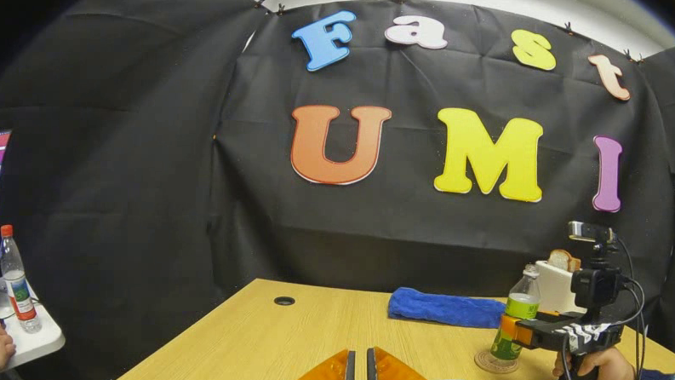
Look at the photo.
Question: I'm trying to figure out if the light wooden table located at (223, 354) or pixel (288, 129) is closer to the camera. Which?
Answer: The light wooden table located at (223, 354) is nearer.

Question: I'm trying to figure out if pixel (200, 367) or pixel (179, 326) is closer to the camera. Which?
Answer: Pixel (200, 367) is nearer.

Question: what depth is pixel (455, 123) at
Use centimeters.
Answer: Approximately 74.6 centimeters.

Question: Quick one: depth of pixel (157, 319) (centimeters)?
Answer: The depth is 60.3 centimeters.

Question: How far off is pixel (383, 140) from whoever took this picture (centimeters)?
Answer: Estimated at 80.1 centimeters.

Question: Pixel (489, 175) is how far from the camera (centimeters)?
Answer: 69.7 centimeters, roughly.

